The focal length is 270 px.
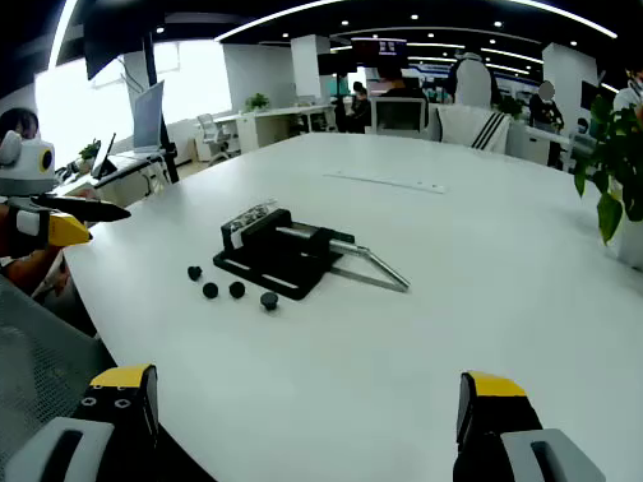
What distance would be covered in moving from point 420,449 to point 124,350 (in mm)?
280

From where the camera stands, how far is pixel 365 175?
1.896 feet

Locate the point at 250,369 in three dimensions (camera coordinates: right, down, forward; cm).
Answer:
(-5.7, 10.6, 20.0)

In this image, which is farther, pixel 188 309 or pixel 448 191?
pixel 448 191

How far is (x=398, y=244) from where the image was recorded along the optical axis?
1.125 feet

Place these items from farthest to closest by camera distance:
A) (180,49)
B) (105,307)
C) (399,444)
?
(180,49) > (105,307) > (399,444)

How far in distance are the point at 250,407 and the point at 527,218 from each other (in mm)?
492

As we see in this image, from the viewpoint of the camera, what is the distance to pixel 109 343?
21.1cm

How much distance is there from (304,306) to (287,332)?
3.6cm

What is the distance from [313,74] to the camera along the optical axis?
13.754 ft

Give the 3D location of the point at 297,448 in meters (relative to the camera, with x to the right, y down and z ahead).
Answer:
(-0.013, 0.139, 0.142)

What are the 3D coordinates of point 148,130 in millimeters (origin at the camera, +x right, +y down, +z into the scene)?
(-567, -372, 710)

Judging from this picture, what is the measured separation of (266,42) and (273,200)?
18.252ft

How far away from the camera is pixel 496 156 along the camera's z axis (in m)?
0.732

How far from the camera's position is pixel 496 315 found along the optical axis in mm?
222

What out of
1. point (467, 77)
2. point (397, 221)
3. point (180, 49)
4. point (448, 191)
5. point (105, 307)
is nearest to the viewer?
point (105, 307)

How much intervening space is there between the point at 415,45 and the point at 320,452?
640.7cm

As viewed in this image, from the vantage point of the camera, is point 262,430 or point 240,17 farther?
point 240,17

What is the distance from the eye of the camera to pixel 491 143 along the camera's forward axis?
35.07 inches

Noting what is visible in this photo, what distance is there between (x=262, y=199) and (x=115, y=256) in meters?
0.296

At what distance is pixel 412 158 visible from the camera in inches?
27.17

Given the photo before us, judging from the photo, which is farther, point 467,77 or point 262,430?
point 467,77

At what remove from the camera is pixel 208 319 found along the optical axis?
9.83 inches
